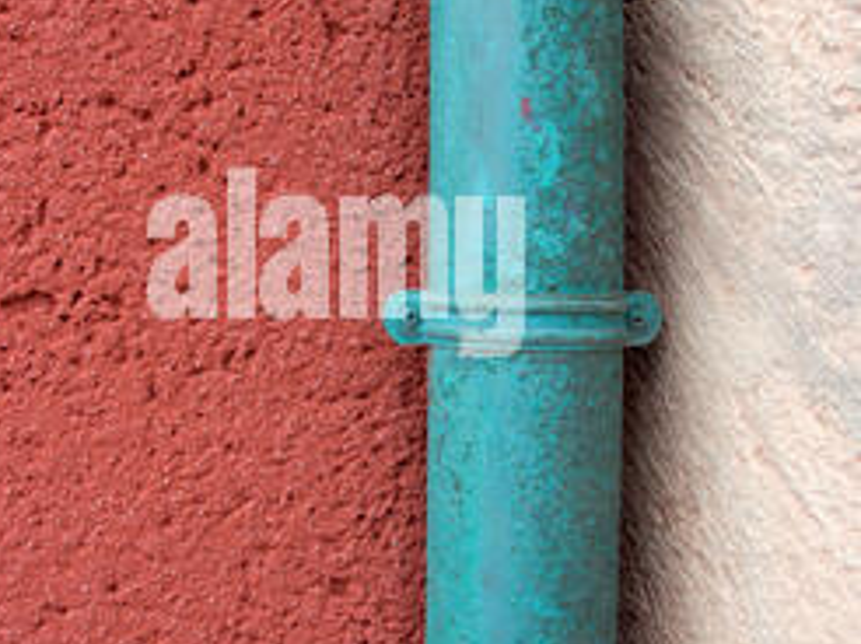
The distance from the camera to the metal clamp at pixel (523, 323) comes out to 748 mm.
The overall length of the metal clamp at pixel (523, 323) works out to 140 mm.
